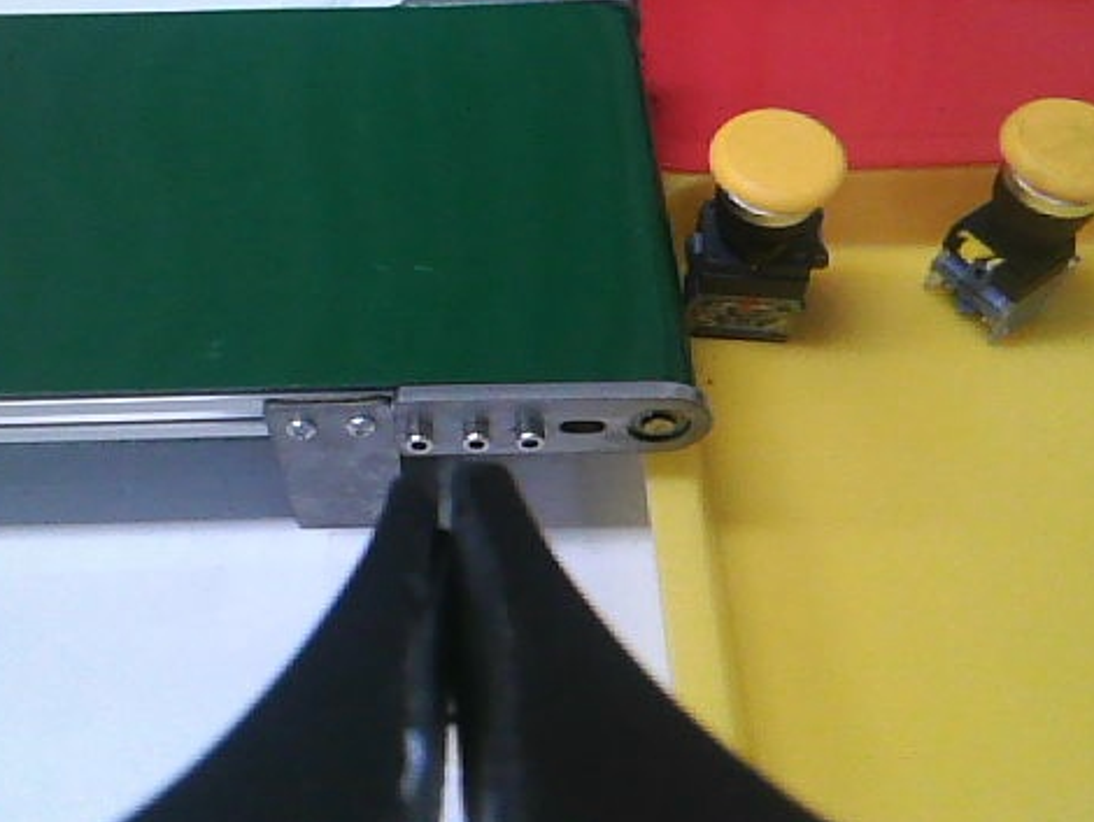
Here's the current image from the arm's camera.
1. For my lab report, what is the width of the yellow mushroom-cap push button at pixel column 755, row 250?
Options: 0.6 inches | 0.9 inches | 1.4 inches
1.4 inches
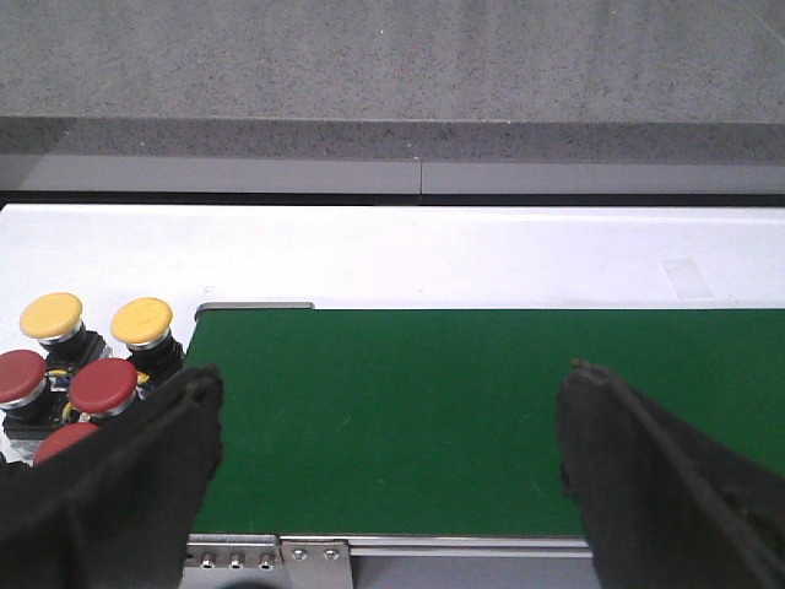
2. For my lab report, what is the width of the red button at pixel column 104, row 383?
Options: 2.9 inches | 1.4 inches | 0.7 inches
1.4 inches
